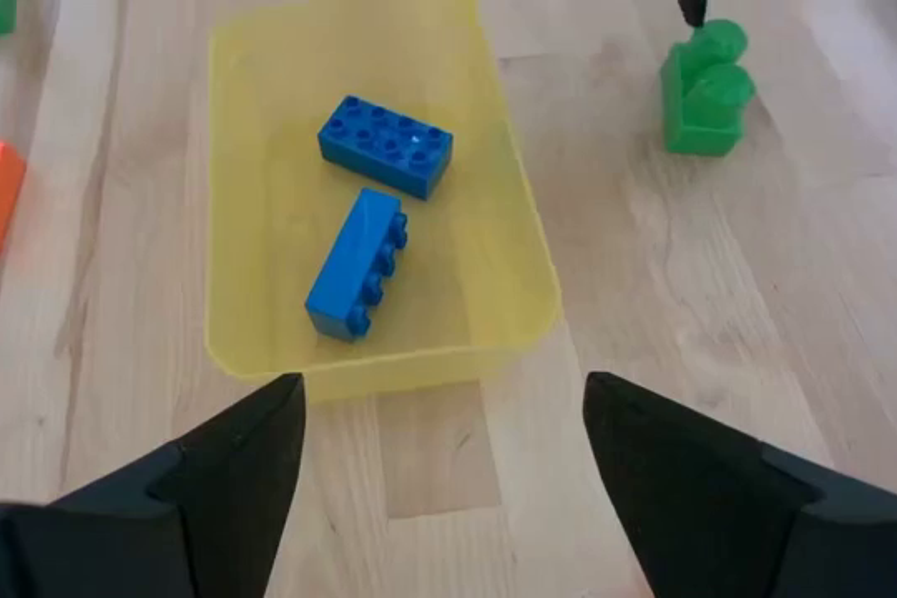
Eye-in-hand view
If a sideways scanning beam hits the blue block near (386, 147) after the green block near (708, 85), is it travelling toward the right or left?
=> left
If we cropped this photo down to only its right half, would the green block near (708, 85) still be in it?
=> yes
